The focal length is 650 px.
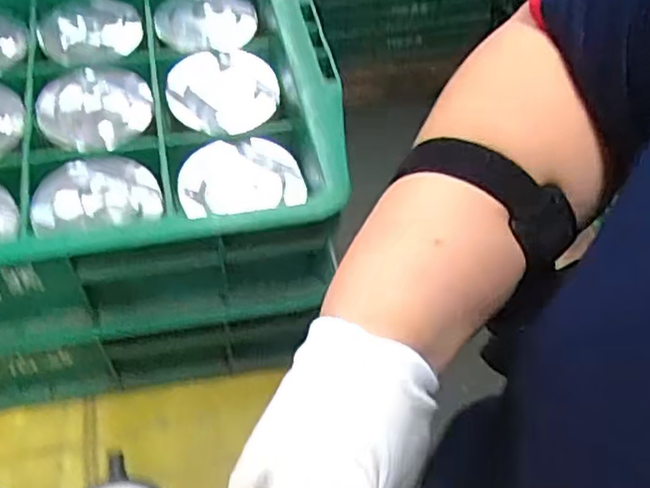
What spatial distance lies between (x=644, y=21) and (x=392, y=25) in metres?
1.647

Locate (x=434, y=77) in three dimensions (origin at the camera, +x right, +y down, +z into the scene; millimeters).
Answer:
(317, -482, 1958)

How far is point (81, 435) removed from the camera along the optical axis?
0.489 metres

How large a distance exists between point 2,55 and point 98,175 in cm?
19.4

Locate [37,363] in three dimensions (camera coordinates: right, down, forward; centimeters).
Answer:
(-21.5, 8.9, 47.3)

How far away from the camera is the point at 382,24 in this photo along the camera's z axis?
180.3 cm

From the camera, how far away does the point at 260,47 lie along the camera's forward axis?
53.2 centimetres

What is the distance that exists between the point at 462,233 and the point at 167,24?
0.388 m

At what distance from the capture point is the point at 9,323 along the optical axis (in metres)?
0.422

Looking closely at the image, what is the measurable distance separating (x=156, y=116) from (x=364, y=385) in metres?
0.320

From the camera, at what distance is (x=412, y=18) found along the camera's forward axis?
1.805 m

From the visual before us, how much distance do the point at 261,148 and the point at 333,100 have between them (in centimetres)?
6.4

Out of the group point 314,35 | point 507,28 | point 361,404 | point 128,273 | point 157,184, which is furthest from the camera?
point 314,35

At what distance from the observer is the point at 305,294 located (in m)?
0.448

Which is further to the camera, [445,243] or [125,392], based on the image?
[125,392]

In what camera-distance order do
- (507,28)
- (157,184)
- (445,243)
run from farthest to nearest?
(157,184)
(507,28)
(445,243)

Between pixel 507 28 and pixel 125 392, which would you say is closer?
pixel 507 28

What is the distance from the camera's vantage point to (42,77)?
0.523 m

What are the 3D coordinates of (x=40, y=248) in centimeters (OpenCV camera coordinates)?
(-16.1, 0.2, 36.1)

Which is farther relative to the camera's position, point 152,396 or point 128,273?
point 152,396

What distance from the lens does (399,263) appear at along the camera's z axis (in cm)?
25.9

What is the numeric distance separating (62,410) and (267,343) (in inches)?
6.81

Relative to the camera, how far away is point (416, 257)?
261 mm
